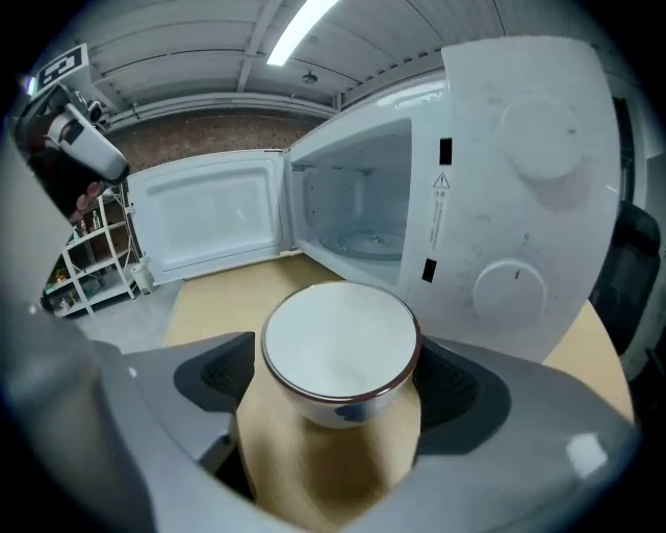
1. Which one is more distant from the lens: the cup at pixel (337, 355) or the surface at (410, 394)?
The surface at (410, 394).
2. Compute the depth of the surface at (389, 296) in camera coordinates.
Roughly 8.2cm.
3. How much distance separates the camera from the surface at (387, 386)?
Roughly 4.5cm.
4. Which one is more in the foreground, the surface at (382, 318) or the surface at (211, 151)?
The surface at (382, 318).
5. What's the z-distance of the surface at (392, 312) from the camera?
Roughly 7.3cm.
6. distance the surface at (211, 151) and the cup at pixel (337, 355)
Roughly 318.0cm.
